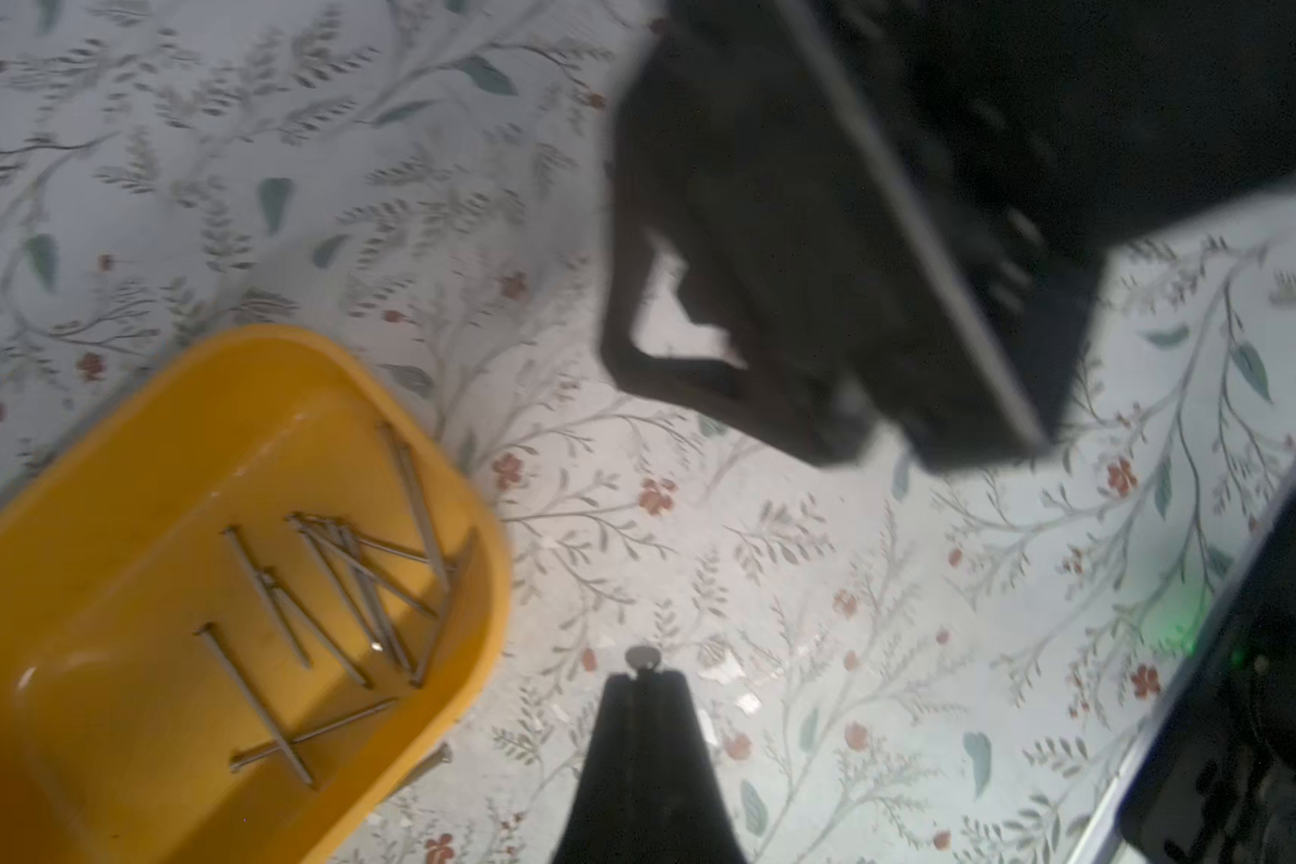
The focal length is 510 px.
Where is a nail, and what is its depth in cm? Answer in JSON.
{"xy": [205, 633], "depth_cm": 23.4}
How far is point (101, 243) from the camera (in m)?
0.26
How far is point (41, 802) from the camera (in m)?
0.22
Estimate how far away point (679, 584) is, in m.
0.25
